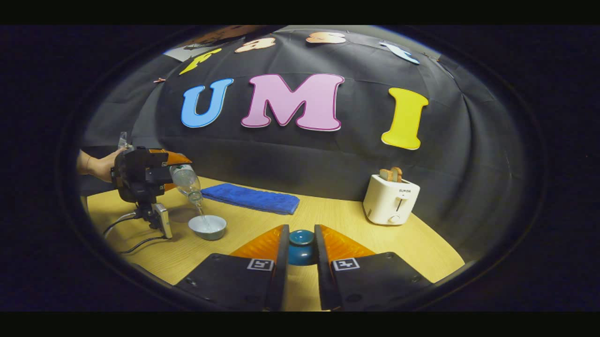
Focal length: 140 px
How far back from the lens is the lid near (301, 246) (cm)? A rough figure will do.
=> 12 centimetres.
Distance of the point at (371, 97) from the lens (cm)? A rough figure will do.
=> 38 centimetres.
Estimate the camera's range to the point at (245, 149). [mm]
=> 546 millimetres.
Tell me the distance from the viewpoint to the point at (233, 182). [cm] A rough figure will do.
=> 63 centimetres.
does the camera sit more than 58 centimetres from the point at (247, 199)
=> No.
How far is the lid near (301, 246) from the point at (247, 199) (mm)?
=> 389 millimetres.
